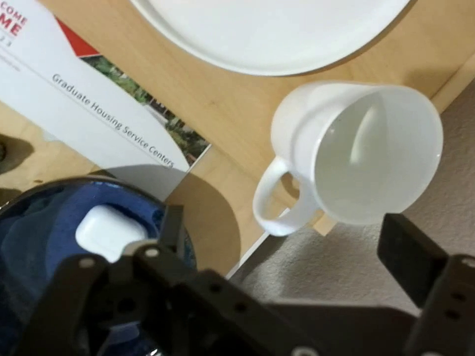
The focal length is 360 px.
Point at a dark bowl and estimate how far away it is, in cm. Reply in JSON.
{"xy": [25, 235], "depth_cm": 32.0}
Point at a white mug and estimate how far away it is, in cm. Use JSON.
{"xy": [357, 131], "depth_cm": 30.1}
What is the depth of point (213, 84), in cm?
29.5
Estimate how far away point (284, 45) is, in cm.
28.9
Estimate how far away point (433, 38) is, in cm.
31.7
